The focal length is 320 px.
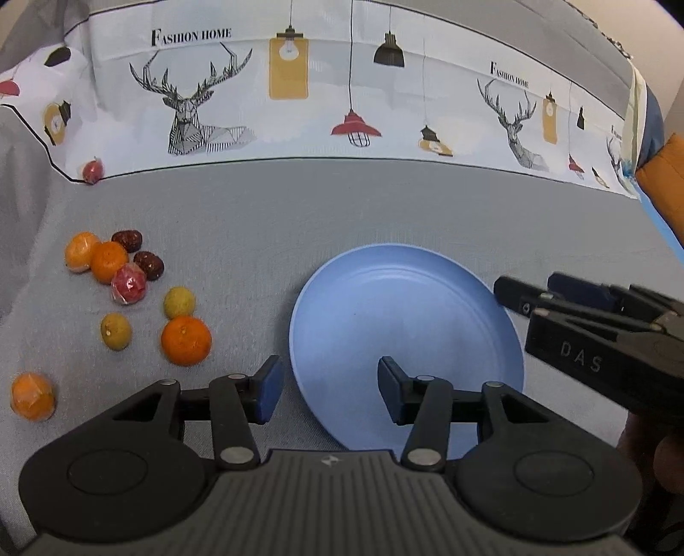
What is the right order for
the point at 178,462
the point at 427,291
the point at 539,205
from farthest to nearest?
1. the point at 539,205
2. the point at 427,291
3. the point at 178,462

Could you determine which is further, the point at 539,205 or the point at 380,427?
the point at 539,205

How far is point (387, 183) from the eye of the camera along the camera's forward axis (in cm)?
39.8

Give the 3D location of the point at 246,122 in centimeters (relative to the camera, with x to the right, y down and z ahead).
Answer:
(-12.6, -23.9, 41.2)

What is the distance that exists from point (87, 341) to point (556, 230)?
2.064 feet

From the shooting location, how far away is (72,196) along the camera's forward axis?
29.4cm

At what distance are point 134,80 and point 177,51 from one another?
79 millimetres

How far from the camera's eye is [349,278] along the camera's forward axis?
279mm

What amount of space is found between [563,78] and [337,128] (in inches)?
26.10

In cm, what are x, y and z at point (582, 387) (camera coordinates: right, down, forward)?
(27.4, 11.1, 25.5)

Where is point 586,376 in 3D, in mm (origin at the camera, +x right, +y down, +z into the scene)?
(99, 35, 90)

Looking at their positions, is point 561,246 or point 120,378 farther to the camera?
point 561,246

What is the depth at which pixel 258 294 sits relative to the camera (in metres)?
0.267

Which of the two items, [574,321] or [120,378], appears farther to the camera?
[120,378]

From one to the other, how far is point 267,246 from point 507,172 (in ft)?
1.539

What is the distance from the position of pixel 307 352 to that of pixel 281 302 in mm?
55

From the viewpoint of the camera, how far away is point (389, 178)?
40.6 centimetres

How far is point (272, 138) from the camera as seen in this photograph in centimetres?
41.4

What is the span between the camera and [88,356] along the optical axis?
0.199m

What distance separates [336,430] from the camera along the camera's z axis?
0.641ft

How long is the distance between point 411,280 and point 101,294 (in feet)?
0.956

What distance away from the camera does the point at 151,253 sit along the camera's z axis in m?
0.256

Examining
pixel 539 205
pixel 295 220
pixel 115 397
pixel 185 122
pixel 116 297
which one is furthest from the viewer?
pixel 539 205
